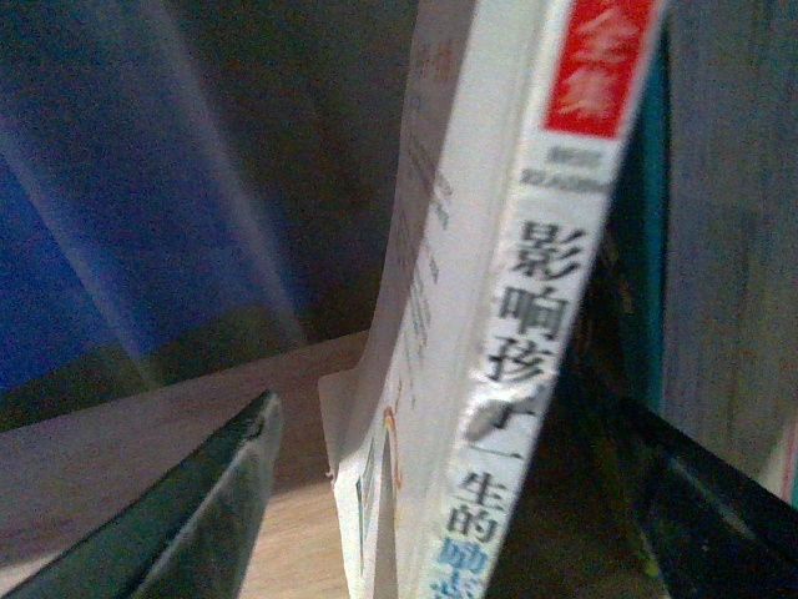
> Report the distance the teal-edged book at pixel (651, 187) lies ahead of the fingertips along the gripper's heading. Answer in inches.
Around 0.5 inches to go.
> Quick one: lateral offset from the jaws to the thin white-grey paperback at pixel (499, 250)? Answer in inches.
Maybe 0.1 inches to the right.
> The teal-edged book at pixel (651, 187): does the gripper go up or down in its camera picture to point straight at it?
Up, in the image.
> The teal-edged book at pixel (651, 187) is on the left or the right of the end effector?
Right, that's it.
